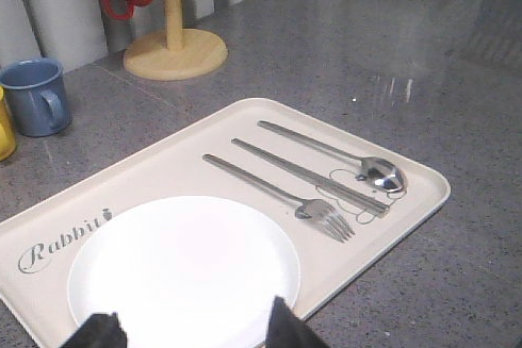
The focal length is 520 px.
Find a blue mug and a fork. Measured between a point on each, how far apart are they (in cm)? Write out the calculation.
Blue mug: pixel (35, 96), depth ≈ 57.9 cm
Fork: pixel (315, 209), depth ≈ 48.3 cm
Offset across the image ≈ 31.5 cm
Depth offset = 57.9 − 48.3 = 9.6 cm
Straight-line distance = √(offset across the image² + depth offset²) = √(31.5² + 9.6²) = 32.9 cm
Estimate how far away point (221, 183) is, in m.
0.525
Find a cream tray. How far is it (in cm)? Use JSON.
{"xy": [161, 176], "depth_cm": 54.1}
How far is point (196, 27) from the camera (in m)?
0.836
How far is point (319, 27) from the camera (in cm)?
79.6
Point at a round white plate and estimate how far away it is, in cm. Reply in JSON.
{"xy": [183, 279], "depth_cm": 42.6}
